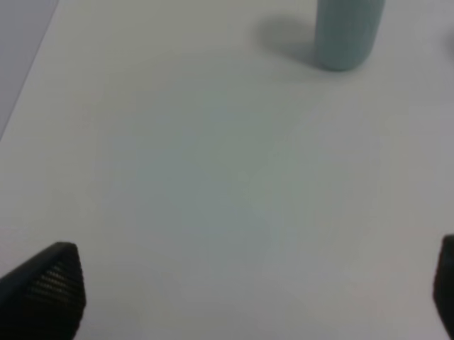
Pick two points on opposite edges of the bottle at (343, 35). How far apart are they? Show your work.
Actual size ≈ 5.8 cm
Edges: (316, 35), (375, 35)
Size in pixels = 375 - 316 = 59 px
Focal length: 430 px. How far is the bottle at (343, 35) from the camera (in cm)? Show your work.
Distance = focal length * actual size / size in pixels = 430 * 5.8 / 59 = 42.3 cm
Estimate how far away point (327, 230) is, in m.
0.35
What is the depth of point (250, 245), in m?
0.35
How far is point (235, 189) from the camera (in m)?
0.38
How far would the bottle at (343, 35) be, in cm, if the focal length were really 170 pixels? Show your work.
Distance = focal length * actual size / size in pixels = 170 * 5.8 / 59 = 16.7 cm
